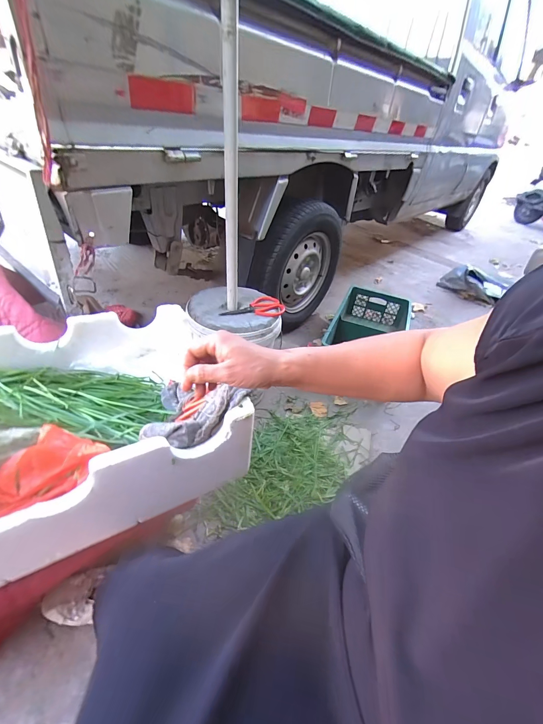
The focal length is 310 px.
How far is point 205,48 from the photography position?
708 mm

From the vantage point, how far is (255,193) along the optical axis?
998 millimetres

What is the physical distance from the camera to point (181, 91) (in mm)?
670

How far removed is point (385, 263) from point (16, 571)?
2611mm

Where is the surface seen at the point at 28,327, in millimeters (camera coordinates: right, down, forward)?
(-581, -81, 729)

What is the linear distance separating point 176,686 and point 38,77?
33.14 inches

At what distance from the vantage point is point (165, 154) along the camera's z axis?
0.711 metres

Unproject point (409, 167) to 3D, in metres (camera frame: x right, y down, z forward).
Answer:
(0.785, -1.105, 1.768)

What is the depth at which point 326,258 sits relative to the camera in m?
1.559

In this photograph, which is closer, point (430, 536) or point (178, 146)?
point (430, 536)

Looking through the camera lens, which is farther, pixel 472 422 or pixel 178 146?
pixel 178 146

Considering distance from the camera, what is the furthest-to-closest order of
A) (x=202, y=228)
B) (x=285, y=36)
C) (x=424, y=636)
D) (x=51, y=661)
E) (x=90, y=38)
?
(x=202, y=228) → (x=285, y=36) → (x=51, y=661) → (x=90, y=38) → (x=424, y=636)

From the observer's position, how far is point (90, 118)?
588 millimetres

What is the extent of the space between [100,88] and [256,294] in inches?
25.03

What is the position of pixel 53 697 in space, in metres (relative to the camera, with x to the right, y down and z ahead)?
(-0.405, 0.623, 0.555)

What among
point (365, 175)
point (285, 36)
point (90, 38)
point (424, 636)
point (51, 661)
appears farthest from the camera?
point (365, 175)

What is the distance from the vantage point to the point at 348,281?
2.176 meters

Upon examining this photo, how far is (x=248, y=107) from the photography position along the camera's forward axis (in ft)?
2.649

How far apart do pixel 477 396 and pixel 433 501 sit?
0.075 metres

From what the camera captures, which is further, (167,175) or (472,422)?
(167,175)

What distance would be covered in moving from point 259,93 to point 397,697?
3.620 feet

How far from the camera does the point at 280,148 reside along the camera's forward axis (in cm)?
96.2

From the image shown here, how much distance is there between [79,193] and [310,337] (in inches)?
45.31
